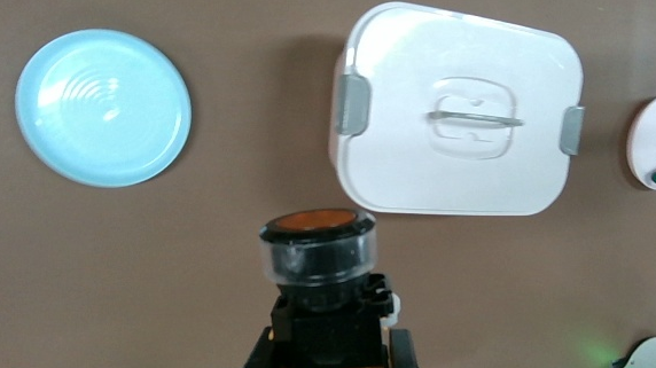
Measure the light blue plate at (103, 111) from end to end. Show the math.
Real size ≈ 18.6 cm
Edges: (103, 30), (103, 186)
Apparent size = 186 − 30 = 156 px
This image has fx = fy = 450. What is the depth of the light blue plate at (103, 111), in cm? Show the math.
Depth = focal length × real size / apparent size = 450 × 18.6 / 156 = 53.7 cm
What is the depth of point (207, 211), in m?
0.61
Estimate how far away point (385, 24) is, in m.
0.49
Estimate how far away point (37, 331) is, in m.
0.57
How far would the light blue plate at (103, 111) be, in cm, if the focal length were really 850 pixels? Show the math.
Depth = focal length × real size / apparent size = 850 × 18.6 / 156 = 101.3 cm
